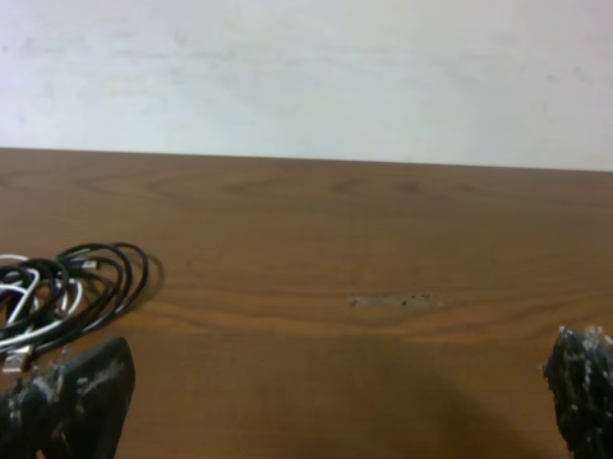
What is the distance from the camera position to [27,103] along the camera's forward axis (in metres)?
0.611

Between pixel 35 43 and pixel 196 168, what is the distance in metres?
0.263

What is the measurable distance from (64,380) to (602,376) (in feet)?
0.327

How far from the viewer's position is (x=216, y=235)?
44.2 centimetres

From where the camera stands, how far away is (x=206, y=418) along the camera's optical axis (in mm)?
266

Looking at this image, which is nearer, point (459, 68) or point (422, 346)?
point (422, 346)

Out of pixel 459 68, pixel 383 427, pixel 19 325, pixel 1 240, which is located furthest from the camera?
pixel 459 68

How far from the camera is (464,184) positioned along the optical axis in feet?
1.788

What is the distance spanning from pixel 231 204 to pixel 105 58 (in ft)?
0.913

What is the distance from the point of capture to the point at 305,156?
0.616 m

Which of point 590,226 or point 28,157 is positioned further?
point 28,157

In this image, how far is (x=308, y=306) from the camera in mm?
350

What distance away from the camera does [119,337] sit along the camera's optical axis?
1.063 ft

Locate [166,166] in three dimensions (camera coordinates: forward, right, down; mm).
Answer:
(591, -194, -88)

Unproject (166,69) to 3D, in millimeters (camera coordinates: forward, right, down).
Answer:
(568, -187, -216)

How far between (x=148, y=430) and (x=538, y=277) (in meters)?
0.347

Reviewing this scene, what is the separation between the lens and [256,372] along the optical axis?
0.294 m

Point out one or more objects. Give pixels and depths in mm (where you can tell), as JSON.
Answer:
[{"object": "white wall", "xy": [336, 78], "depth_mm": 555}, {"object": "cables", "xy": [36, 300]}]
